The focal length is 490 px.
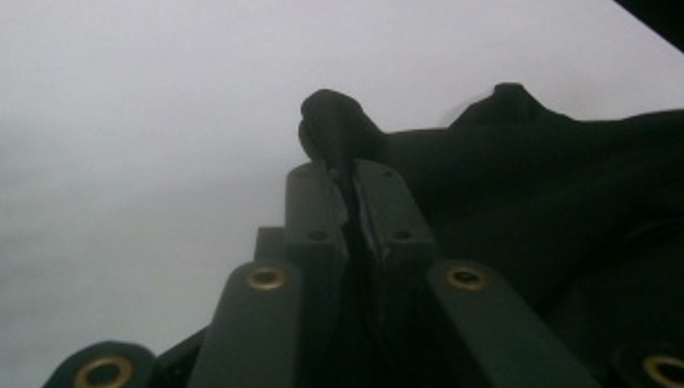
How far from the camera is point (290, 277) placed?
7.3 cm

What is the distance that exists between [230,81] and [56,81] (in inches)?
3.55

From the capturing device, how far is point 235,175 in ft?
0.760

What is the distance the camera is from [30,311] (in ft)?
0.536

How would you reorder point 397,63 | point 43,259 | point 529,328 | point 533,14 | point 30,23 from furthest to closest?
point 533,14 → point 397,63 → point 30,23 → point 43,259 → point 529,328

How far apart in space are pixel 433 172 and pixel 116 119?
15.1cm

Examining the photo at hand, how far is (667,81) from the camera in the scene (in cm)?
46.7

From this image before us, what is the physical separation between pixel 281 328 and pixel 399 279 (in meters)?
0.024

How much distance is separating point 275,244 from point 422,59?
294 millimetres

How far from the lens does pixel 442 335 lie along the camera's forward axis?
0.224ft

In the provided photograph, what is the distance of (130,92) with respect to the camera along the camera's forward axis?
23.8 cm

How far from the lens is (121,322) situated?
17.3cm

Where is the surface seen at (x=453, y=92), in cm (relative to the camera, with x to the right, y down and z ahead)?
(7.6, -7.0, 33.9)

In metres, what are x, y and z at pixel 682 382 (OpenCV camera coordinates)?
(0.040, 0.022, 0.062)

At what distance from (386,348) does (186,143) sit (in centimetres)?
17.9

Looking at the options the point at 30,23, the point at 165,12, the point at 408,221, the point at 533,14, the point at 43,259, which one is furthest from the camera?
the point at 533,14

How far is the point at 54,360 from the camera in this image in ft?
0.518

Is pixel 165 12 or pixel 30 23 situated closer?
pixel 30 23

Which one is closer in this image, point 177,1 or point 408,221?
point 408,221

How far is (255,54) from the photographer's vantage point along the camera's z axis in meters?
0.291

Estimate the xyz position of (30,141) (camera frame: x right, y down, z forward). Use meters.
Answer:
(-0.139, -0.023, 0.201)

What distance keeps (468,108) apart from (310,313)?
274 millimetres
